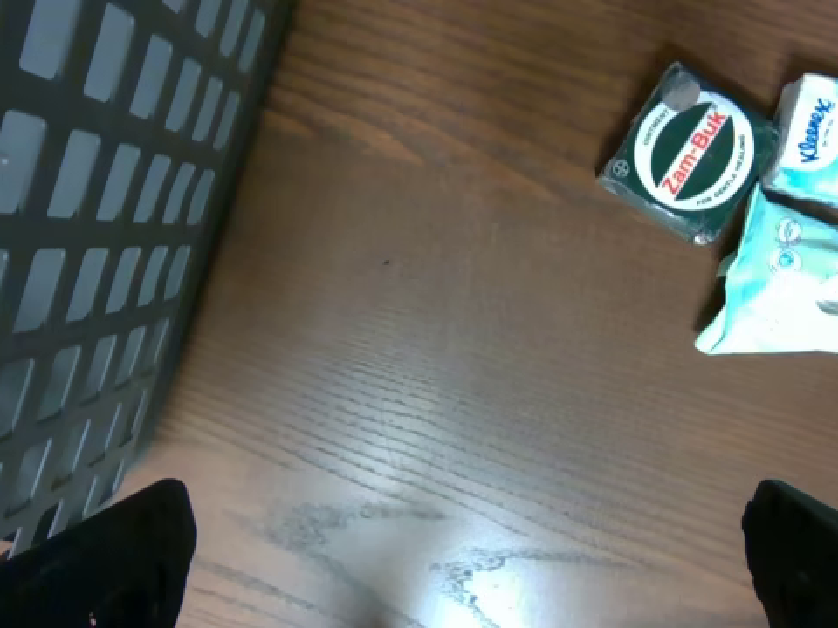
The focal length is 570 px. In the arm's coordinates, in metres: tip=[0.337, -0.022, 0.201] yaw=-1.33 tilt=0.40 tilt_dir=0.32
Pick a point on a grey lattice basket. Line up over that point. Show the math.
Grey lattice basket: at (81, 102)
Spot straight below the gripper: (475, 354)
Offset right in the picture ≈ -0.107 m
Offset up in the picture ≈ 0.088 m
Picture right, in the arm's axes = (cos(yaw), sin(yaw)) = (cos(-1.33), sin(-1.33)) = (0.238, -0.971)
Picture up, in the arm's axes = (-sin(yaw), cos(yaw)) = (0.971, 0.238)
Move = offset right × picture right + offset up × picture up = -0.107 × (0.238, -0.971) + 0.088 × (0.971, 0.238) = (0.060, 0.125) m
New position = tip + move = (0.337, -0.022) + (0.060, 0.125) = (0.397, 0.103) m
Distance to move = √(0.060² + 0.125²) = 0.139 m
Lined up before the move (within 0.02 m)? 0.139 ≥ 0.02, so no
